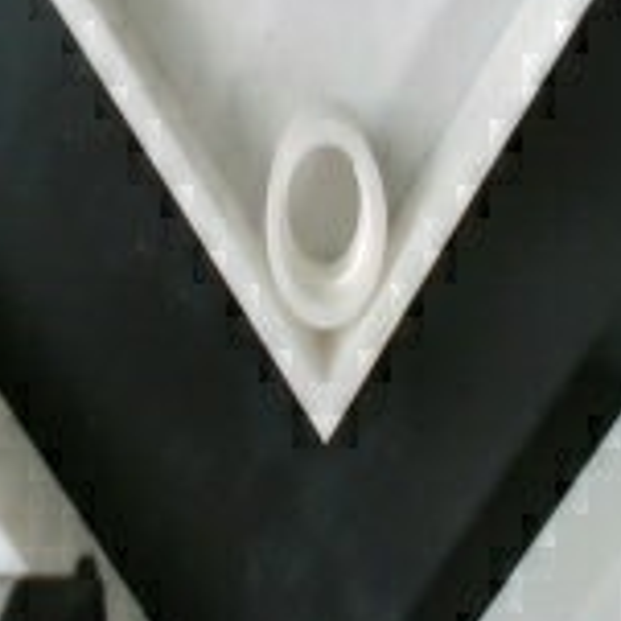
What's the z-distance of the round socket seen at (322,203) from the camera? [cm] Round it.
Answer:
20 cm
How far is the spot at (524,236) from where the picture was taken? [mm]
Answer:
206 mm
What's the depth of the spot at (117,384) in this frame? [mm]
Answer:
209 mm
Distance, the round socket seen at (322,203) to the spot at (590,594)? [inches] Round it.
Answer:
4 in
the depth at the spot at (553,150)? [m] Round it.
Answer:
0.20 m
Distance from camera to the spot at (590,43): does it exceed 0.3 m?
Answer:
No
